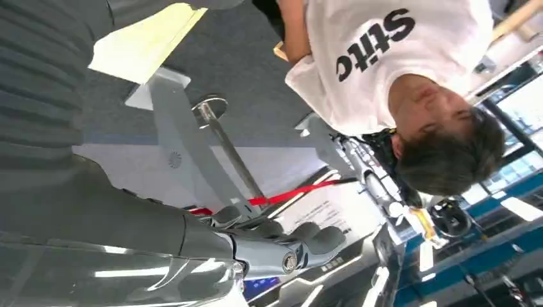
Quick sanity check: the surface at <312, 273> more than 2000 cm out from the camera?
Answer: No.
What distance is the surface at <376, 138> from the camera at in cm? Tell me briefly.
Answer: The z-distance from the camera to the surface at <376, 138> is 190 cm.
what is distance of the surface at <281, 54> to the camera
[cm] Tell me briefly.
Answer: The camera sees the surface at <281, 54> at a depth of 211 cm.
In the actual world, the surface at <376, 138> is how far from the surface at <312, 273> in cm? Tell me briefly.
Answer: The surface at <376, 138> and the surface at <312, 273> are 719 cm apart.
